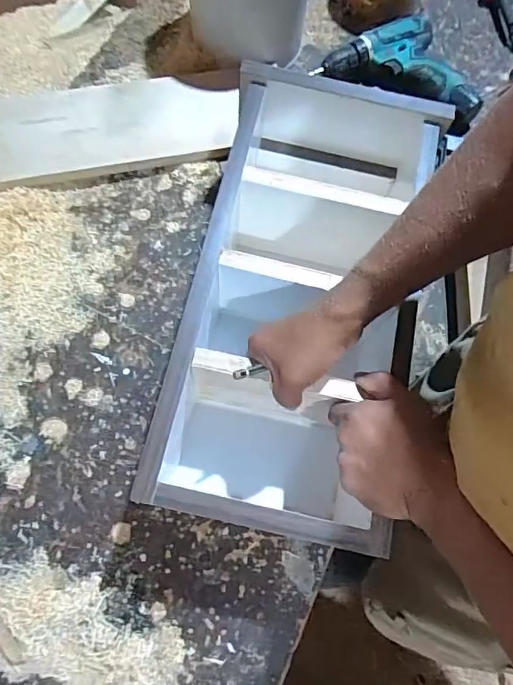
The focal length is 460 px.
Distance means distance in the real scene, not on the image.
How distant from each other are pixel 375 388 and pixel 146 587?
31.6cm

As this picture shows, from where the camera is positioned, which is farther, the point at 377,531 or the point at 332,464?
the point at 332,464

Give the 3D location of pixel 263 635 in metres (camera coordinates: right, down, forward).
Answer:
(0.007, 0.299, 0.474)

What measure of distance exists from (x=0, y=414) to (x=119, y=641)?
0.276 m

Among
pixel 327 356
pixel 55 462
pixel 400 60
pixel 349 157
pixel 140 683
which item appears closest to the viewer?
pixel 327 356

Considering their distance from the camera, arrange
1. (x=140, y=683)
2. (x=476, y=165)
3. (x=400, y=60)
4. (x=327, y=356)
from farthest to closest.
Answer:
(x=400, y=60) → (x=140, y=683) → (x=327, y=356) → (x=476, y=165)

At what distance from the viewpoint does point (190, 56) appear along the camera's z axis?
69.6 cm

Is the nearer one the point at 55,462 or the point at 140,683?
the point at 140,683

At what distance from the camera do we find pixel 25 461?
1.700 feet

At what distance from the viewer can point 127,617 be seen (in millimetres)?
473

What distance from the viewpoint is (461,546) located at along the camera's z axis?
31.8 cm

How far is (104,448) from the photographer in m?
0.529

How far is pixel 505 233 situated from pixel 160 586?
0.458 meters

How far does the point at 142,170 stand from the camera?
0.649 meters

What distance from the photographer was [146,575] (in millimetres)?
488

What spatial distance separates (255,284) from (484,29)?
675mm

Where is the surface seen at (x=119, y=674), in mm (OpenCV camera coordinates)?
(-134, 326, 456)

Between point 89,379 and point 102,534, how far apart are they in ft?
0.572

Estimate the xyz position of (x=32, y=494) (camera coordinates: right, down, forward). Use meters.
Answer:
(-0.245, 0.166, 0.508)

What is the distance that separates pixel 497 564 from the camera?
0.302 m

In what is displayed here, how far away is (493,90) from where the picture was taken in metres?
0.728

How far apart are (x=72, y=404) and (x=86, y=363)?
0.052 metres

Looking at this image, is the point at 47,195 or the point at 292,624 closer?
the point at 292,624
